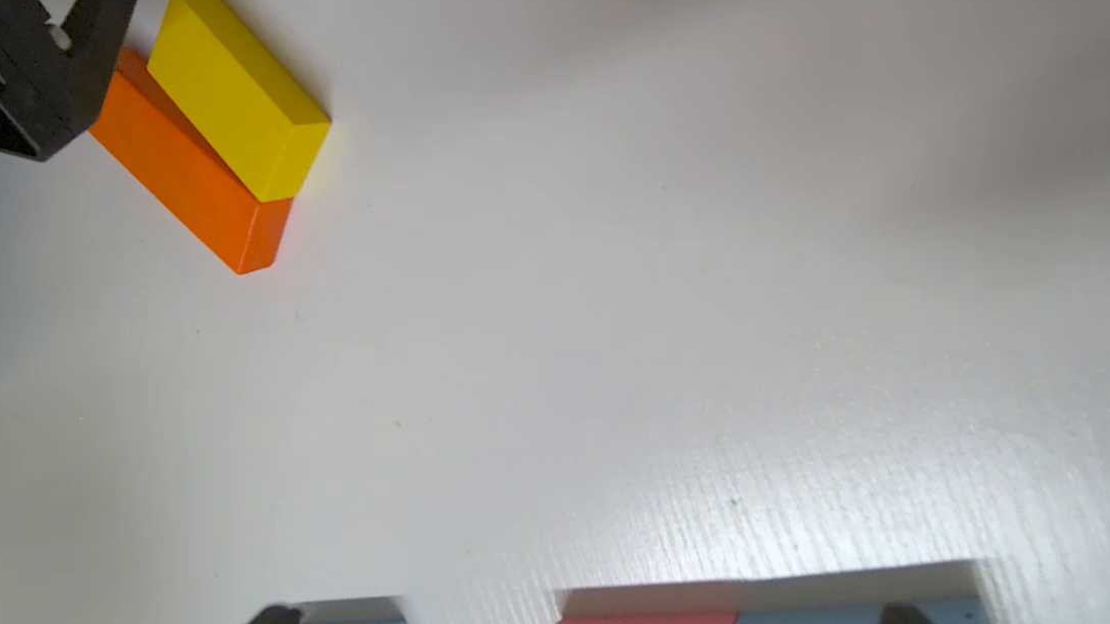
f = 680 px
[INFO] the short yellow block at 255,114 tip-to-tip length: 6.4 cm
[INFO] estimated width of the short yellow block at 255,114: 3.3 cm
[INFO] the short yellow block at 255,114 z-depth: 20.4 cm
